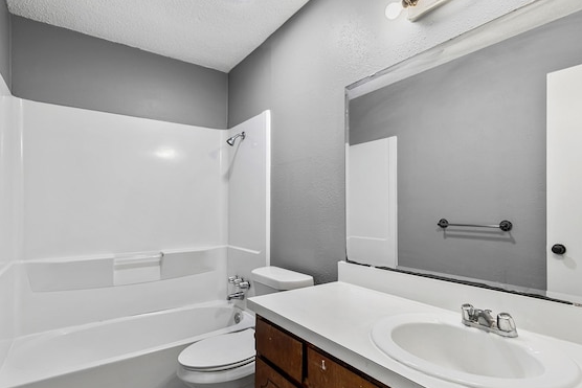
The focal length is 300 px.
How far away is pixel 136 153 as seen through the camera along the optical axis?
96.6 inches

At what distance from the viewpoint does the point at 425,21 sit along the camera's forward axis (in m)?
1.29

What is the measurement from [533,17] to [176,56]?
8.10ft

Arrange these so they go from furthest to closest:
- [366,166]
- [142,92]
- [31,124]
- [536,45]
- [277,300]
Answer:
[142,92]
[31,124]
[366,166]
[277,300]
[536,45]

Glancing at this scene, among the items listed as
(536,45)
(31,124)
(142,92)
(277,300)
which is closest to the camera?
(536,45)

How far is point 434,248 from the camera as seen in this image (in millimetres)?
1226

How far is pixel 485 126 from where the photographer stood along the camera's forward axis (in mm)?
1105

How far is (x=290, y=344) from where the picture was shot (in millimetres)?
1059

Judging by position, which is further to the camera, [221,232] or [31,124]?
[221,232]

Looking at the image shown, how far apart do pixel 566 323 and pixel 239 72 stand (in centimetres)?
267

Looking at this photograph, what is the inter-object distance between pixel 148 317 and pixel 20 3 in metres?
2.30

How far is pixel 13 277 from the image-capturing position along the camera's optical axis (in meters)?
1.87

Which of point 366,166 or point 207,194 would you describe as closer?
point 366,166

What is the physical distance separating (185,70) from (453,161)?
7.82 ft

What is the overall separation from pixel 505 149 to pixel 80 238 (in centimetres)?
260

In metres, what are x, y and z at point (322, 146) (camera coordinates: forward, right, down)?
(1.79, 0.18, -0.27)

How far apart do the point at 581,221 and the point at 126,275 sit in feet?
8.61

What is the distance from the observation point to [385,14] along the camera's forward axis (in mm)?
1452

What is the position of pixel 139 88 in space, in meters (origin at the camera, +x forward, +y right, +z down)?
(2.50, -1.25, -0.87)

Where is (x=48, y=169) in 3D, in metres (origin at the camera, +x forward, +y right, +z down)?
(2.12, -1.72, -0.17)

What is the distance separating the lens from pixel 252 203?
2445 millimetres

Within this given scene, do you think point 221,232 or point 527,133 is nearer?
point 527,133

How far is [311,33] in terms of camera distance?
189 cm
